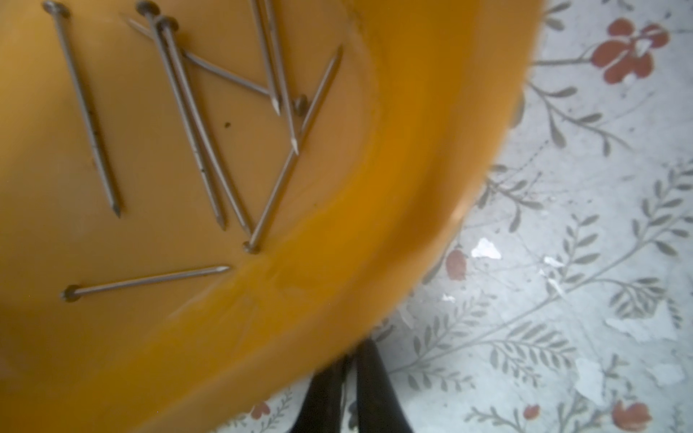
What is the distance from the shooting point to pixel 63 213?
0.100 meters

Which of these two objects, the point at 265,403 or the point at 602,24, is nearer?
the point at 602,24

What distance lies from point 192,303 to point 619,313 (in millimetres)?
156

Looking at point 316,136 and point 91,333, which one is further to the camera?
point 91,333

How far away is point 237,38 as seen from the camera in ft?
0.272

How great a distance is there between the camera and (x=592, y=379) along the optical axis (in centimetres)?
8.5

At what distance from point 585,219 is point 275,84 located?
0.362 feet

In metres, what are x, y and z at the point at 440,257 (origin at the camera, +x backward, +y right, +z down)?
(-0.086, 0.033, 0.013)

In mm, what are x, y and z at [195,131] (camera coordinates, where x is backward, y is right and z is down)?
(-89, -55, -29)

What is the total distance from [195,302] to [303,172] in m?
0.068

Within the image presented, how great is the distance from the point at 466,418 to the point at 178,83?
15.8 cm

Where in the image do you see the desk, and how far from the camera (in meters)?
(562, 225), 0.079 meters

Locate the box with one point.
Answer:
(413,195)

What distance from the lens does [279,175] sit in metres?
0.087

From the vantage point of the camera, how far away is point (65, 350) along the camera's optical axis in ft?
0.358

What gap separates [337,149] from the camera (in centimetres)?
8.5

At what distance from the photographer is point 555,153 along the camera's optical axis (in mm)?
77

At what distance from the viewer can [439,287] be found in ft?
0.286
